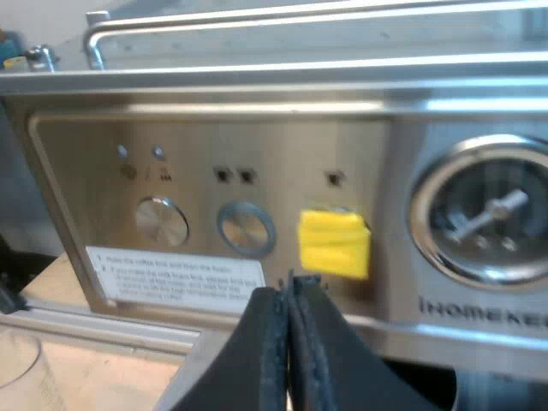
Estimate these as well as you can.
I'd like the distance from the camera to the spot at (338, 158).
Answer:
Around 26.9 cm
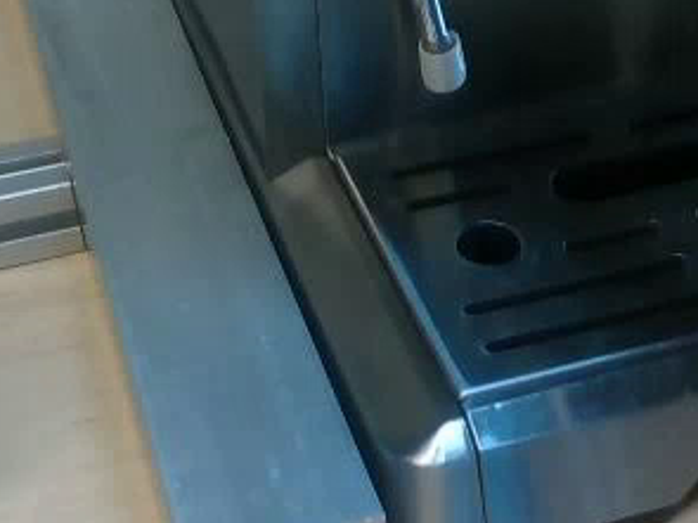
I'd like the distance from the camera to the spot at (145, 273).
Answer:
Around 41.7 cm
